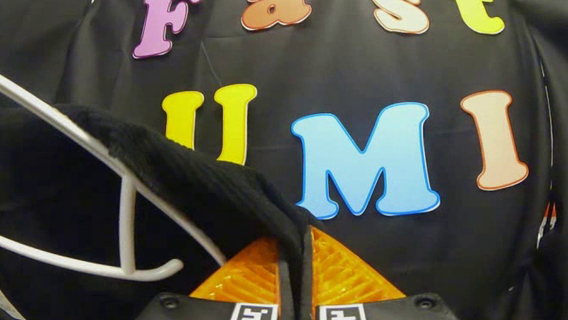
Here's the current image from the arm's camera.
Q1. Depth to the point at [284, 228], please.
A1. approximately 128 millimeters

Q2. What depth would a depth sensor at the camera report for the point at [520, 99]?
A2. approximately 545 millimeters

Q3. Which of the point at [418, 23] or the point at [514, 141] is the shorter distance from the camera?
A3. the point at [514, 141]

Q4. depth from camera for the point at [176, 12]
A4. approximately 785 millimeters

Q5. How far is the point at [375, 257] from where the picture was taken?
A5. approximately 580 millimeters

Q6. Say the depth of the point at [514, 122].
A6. approximately 542 millimeters

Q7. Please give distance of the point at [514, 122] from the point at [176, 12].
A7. approximately 1153 millimeters

